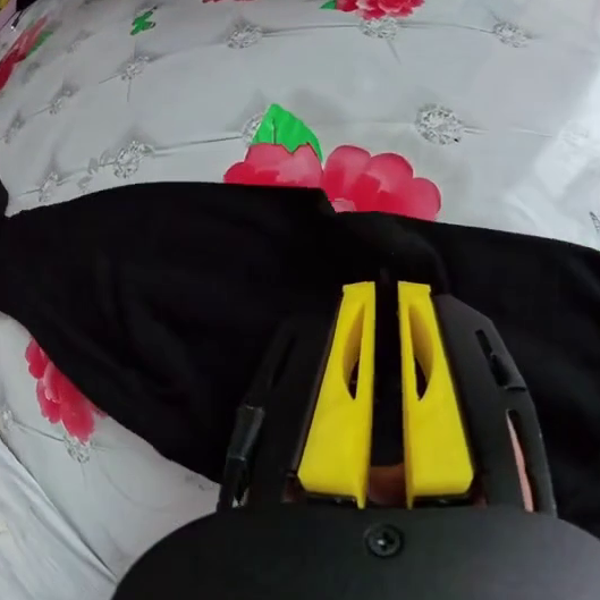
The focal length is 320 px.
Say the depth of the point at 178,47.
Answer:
It's about 23 centimeters away.
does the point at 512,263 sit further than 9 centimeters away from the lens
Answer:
Yes.
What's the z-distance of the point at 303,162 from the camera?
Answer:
Roughly 19 centimeters.
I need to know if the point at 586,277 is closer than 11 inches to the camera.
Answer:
Yes.
